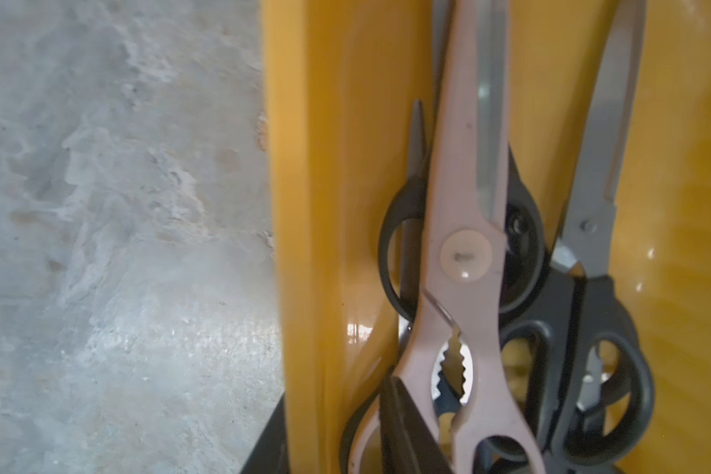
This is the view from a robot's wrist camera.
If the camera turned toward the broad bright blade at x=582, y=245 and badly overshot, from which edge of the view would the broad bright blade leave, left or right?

left

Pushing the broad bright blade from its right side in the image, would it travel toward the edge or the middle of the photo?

the middle

